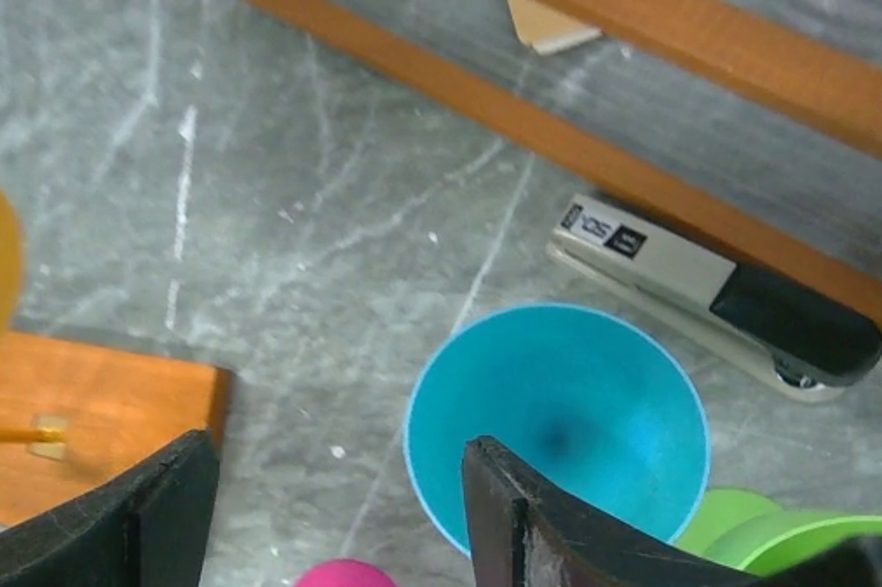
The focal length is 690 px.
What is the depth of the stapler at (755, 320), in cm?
28.5
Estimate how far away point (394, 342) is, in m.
0.383
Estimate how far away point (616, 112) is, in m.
0.360
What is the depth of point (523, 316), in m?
0.209
